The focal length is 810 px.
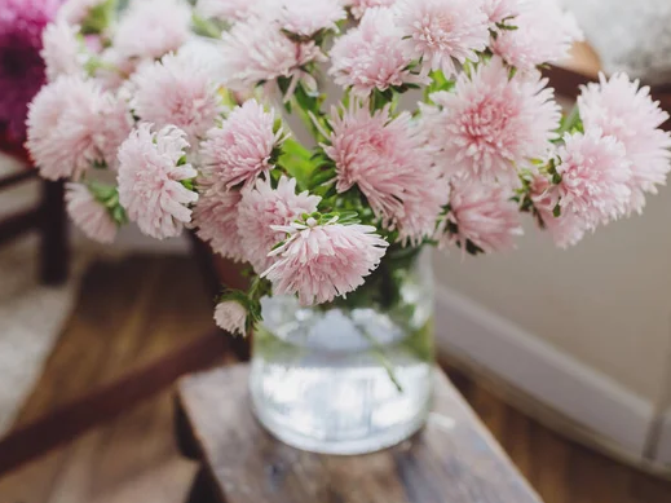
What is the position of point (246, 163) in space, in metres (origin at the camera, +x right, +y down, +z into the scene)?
(-0.06, -0.06, 0.58)

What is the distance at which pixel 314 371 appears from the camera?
0.81 metres

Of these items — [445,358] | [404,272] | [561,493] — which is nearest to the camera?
[404,272]

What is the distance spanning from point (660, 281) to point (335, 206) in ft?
2.79

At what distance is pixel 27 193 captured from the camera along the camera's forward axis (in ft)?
6.94

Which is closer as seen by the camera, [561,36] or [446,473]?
[561,36]

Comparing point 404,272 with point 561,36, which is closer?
point 561,36

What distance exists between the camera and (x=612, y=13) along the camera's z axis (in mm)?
1246

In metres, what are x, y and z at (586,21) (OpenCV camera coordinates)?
(0.40, -0.37, 1.30)

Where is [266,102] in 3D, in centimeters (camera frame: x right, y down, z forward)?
(-5, -12, 65)

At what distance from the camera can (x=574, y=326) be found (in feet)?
4.91

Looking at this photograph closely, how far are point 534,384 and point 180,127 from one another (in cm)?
116

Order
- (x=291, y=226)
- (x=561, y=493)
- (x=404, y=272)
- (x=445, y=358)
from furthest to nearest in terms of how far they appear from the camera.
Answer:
(x=445, y=358), (x=561, y=493), (x=404, y=272), (x=291, y=226)

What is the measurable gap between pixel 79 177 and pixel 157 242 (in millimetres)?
1355

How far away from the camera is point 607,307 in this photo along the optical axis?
4.67 feet

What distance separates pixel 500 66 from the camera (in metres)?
0.60

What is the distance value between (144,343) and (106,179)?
0.40 metres

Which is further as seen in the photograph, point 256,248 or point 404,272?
point 404,272

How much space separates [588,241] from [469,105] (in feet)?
2.90

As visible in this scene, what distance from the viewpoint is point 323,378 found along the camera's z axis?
0.81 metres

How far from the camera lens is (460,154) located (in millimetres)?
580

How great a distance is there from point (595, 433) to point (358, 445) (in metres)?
0.82

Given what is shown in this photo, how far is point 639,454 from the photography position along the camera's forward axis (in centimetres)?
147
